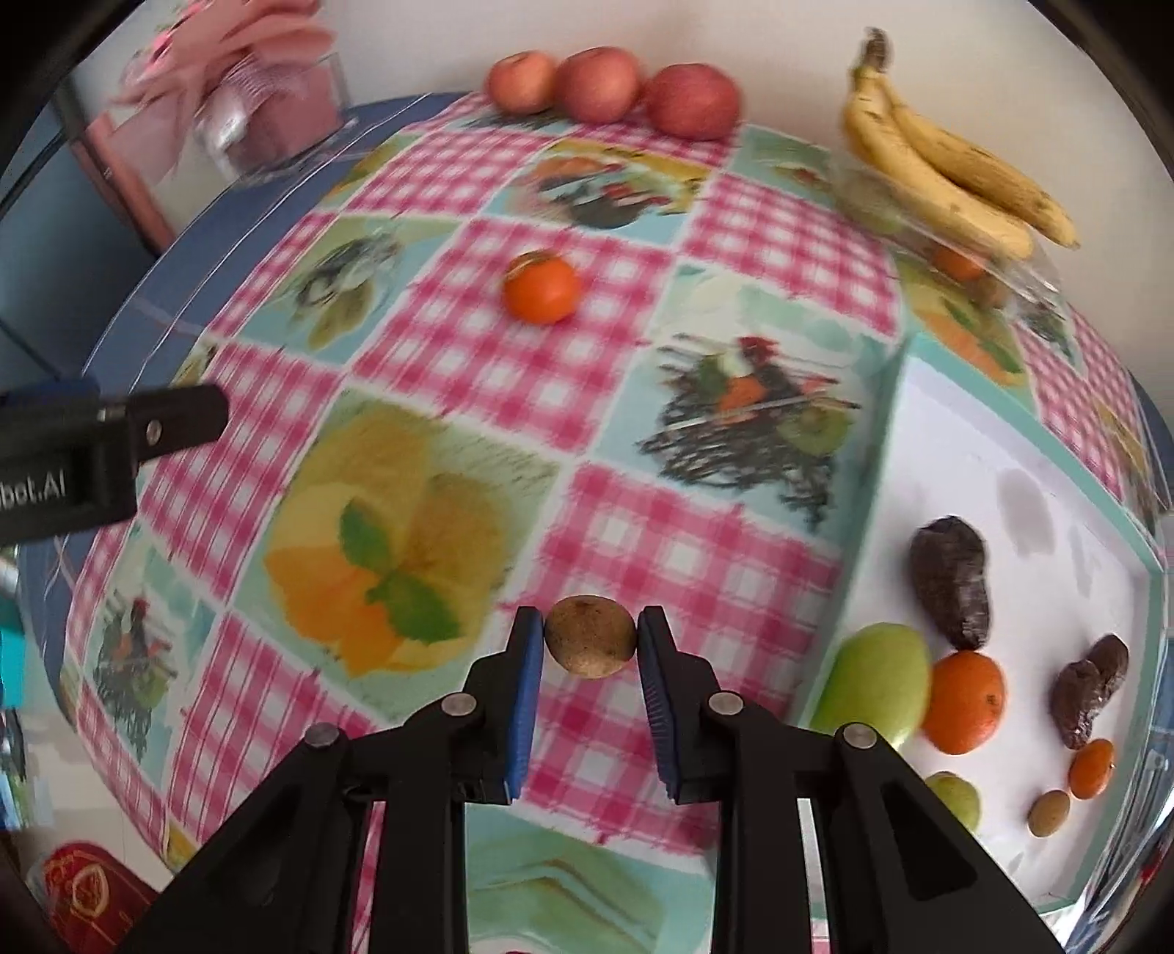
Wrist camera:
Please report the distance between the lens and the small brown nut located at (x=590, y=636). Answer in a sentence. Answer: The small brown nut located at (x=590, y=636) is at a depth of 109 millimetres.
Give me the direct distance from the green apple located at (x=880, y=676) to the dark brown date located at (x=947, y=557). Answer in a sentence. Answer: The distance separating the green apple located at (x=880, y=676) and the dark brown date located at (x=947, y=557) is roughly 51 millimetres.
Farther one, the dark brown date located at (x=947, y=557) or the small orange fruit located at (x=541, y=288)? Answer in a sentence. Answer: Of the dark brown date located at (x=947, y=557) and the small orange fruit located at (x=541, y=288), the one with the larger depth is the small orange fruit.
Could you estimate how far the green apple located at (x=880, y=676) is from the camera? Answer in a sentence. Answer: From the lens, the green apple located at (x=880, y=676) is about 102 millimetres away.
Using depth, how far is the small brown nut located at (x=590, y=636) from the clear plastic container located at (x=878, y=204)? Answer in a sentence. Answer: Going straight from the small brown nut located at (x=590, y=636) to the clear plastic container located at (x=878, y=204) covers 283 millimetres.
